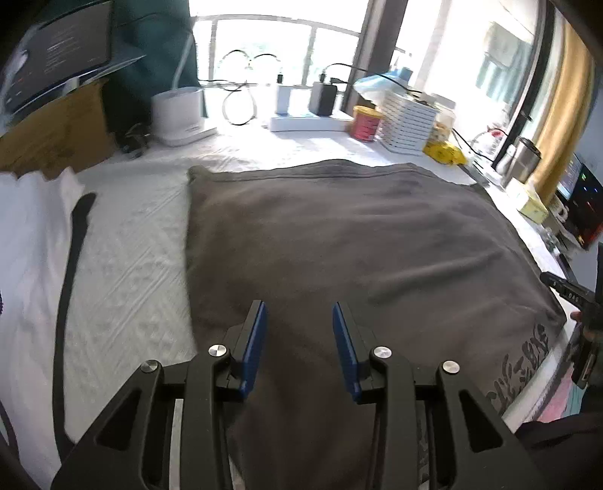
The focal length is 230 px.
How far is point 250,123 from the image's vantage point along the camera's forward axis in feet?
1.255

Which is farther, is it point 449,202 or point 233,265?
point 449,202

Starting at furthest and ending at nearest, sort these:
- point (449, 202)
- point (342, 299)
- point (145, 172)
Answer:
1. point (449, 202)
2. point (145, 172)
3. point (342, 299)

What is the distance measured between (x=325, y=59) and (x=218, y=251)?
2080 mm

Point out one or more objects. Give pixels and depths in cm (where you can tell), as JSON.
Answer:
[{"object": "white-covered desk", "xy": [132, 264], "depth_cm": 16.0}, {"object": "white garment", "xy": [29, 245]}, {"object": "brown garment", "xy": [358, 256], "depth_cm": 19.7}, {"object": "dark strap", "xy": [71, 264]}]

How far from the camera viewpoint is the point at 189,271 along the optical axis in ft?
0.526

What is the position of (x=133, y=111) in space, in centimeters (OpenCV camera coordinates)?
(-28.5, -23.7, 27.0)

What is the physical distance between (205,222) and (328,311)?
12.6 cm

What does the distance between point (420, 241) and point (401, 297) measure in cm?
7.4

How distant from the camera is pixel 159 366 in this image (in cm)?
6.5

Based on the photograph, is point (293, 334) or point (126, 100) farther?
point (126, 100)

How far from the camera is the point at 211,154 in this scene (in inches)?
11.28

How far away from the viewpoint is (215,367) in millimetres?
68

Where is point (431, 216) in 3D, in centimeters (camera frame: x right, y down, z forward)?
(15.7, -4.0, 24.2)

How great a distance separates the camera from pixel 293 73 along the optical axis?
1.519 meters

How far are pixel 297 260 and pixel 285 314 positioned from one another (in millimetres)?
46

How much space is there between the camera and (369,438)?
10.7cm

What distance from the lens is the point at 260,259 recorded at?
0.174 metres
